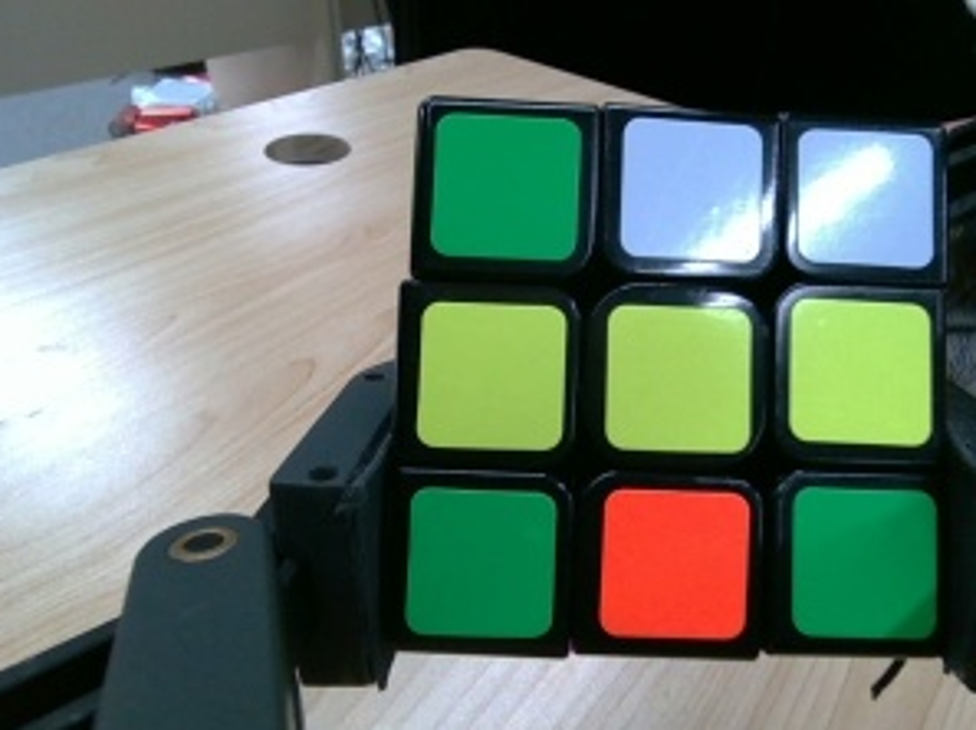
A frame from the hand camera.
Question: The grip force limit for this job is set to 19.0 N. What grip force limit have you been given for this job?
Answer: 19.0 N

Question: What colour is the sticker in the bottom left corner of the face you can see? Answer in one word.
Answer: Green

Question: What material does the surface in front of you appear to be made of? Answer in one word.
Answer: Wood

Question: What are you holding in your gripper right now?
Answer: I'm holding a multicoloured puzzle cube.

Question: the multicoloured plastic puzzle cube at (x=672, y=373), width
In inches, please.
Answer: 2.4 inches

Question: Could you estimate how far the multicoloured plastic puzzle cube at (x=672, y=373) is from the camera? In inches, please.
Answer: 3.2 inches

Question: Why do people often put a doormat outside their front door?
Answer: It lets people wipe dirt and water off their shoes before they come inside.

